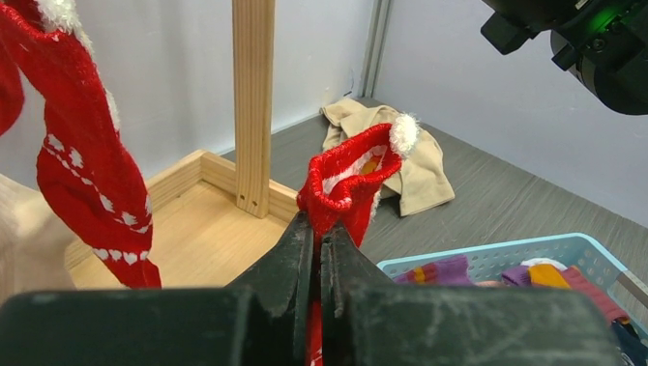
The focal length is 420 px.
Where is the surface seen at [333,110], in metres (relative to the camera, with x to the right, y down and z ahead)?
(0.019, -0.147, 0.842)

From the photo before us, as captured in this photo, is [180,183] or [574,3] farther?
[180,183]

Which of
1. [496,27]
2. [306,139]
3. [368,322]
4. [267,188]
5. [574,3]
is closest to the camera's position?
[368,322]

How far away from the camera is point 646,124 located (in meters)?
0.647

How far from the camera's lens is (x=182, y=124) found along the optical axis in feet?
2.169

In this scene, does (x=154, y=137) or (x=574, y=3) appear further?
(x=154, y=137)

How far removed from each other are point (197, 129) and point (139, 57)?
0.160m

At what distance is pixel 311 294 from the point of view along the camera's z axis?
0.096m

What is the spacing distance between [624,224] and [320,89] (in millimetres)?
599

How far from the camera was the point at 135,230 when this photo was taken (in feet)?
0.645

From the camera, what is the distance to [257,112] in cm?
49.9

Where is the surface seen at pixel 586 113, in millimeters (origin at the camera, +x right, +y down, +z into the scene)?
(444, -118, 698)

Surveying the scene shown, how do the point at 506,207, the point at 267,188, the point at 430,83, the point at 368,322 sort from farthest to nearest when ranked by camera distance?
the point at 430,83, the point at 506,207, the point at 267,188, the point at 368,322

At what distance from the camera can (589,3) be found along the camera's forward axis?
0.202 m

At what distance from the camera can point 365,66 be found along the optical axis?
956mm

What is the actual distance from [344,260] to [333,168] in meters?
0.045

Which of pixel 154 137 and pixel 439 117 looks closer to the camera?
pixel 154 137

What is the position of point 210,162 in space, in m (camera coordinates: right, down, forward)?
(-0.169, -0.030, 0.622)

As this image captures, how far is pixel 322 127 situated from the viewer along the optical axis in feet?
2.734

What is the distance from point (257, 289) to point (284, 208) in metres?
0.501

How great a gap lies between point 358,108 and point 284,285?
80.8cm

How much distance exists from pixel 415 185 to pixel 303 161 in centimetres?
19.8

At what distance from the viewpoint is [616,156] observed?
0.693 meters
